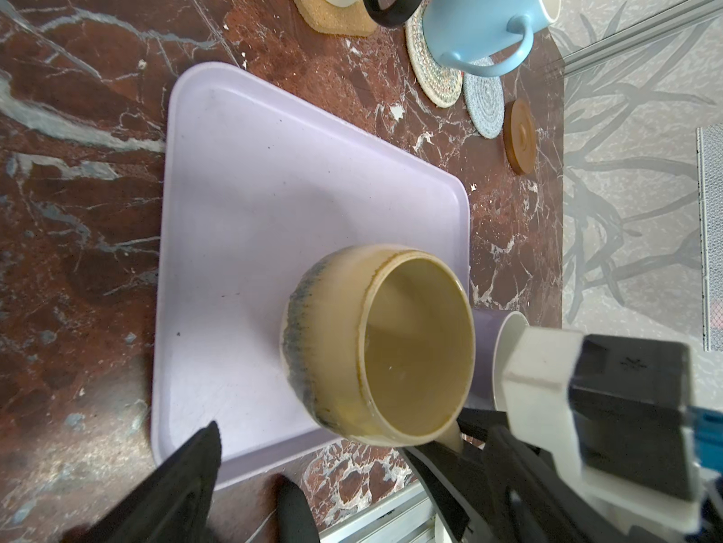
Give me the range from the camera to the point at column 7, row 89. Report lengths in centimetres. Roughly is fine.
The depth is 12 cm.

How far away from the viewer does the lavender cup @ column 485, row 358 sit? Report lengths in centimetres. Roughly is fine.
23 cm or so.

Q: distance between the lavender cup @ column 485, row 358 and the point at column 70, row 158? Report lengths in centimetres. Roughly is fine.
27 cm

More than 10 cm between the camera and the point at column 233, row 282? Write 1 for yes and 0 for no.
1

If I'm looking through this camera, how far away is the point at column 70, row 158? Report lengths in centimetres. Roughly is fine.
Somewhere near 13 cm.

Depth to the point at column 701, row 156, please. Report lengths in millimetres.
That's 512 mm.

